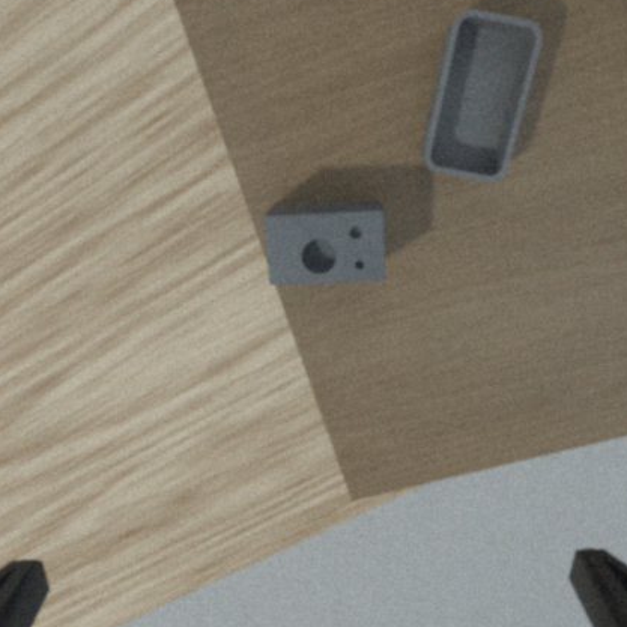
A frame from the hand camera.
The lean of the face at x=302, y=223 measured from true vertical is 89°.
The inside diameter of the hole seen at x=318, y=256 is 0.7 inches.
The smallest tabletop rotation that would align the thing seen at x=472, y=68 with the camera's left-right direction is 81°.
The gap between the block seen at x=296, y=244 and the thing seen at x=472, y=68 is 1.2 inches.
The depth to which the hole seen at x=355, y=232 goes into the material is 0.2 inches.
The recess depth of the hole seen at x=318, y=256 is 0.5 inches.
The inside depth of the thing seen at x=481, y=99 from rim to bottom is 0.9 inches.
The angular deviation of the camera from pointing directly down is 19°.
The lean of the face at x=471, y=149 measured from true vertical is 90°.
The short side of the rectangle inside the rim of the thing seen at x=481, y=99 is 1.5 inches.
